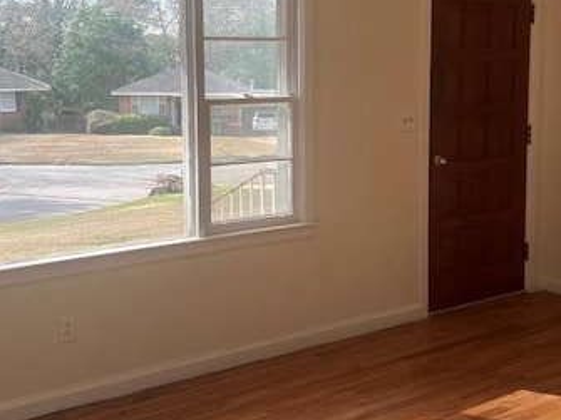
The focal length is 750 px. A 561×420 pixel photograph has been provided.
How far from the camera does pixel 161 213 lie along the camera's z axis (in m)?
3.68

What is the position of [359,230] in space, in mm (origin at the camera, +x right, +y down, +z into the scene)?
(448, 111, 4283)

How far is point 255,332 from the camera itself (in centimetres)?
396

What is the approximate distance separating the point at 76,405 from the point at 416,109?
8.03 ft

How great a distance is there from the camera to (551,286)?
515 centimetres

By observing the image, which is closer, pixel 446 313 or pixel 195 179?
pixel 195 179

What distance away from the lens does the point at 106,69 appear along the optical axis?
3429 millimetres

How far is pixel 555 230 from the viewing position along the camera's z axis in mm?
5083

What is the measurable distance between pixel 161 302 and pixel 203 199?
53 cm

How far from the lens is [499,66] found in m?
4.70

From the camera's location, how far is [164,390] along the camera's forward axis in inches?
143

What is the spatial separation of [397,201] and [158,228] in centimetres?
148

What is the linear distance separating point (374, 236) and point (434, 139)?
0.71m

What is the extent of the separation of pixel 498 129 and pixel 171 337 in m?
2.49

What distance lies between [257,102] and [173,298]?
107 centimetres

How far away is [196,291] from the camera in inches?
147

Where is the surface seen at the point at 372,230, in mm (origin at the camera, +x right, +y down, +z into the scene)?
(530, 113, 4336)

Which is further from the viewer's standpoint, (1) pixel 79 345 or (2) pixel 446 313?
(2) pixel 446 313

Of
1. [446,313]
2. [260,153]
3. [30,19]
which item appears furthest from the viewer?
[446,313]

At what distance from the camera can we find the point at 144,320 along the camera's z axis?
3599mm

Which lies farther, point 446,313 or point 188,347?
point 446,313

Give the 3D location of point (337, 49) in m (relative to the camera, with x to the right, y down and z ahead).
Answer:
(0.31, -0.87, 4.00)

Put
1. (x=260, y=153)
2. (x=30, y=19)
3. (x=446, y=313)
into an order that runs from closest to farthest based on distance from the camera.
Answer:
1. (x=30, y=19)
2. (x=260, y=153)
3. (x=446, y=313)
